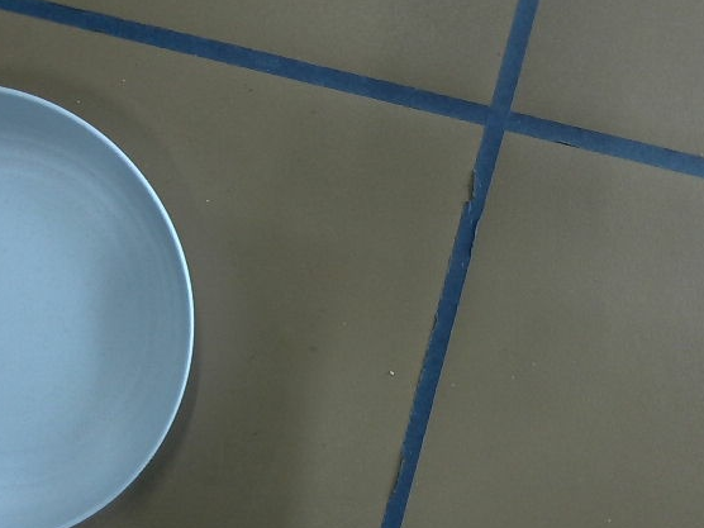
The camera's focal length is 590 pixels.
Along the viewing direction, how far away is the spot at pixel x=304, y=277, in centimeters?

30.8

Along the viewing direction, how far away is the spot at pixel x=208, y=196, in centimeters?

30.7

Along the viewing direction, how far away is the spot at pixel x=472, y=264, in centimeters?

30.5

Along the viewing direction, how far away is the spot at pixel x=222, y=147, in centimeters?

30.5

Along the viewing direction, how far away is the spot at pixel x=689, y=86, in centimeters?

29.8

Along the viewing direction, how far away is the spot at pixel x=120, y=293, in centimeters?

30.5

